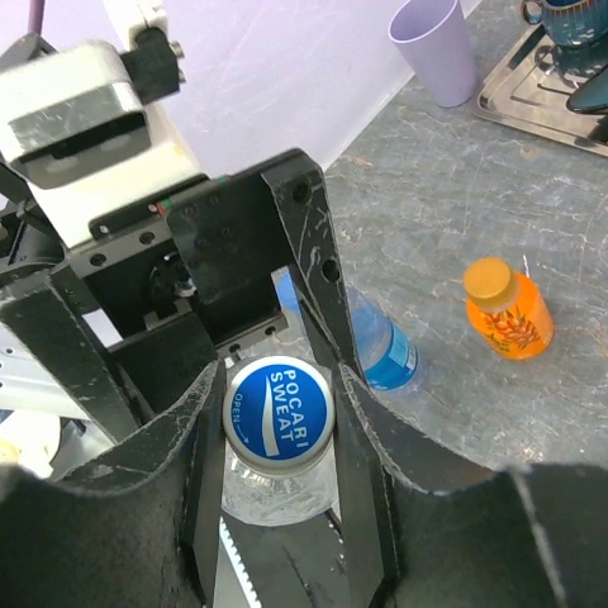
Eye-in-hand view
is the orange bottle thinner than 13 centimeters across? yep
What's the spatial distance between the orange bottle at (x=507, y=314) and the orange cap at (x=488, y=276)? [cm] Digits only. 3.8
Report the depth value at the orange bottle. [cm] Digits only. 41.2
